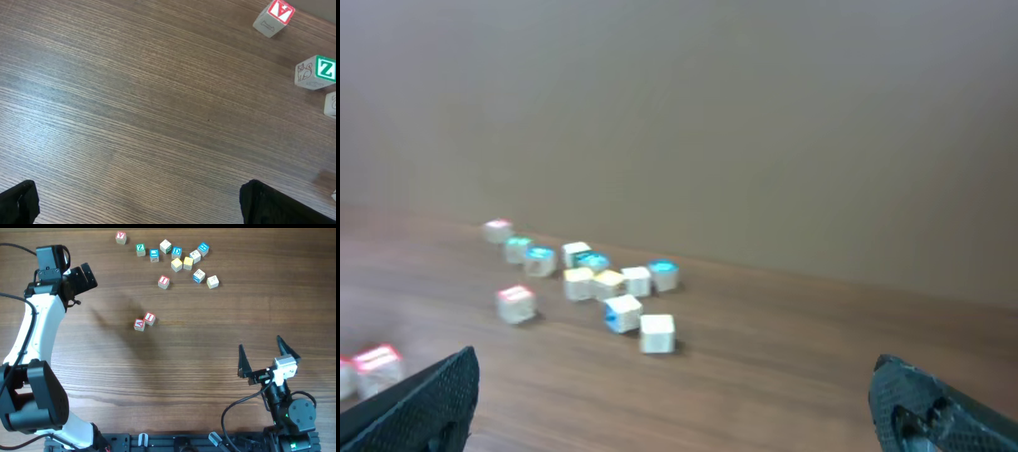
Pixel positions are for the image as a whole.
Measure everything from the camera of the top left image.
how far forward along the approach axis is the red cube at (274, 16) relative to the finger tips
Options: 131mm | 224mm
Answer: 224mm
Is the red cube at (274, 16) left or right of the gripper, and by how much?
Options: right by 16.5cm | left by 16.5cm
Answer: right by 16.5cm
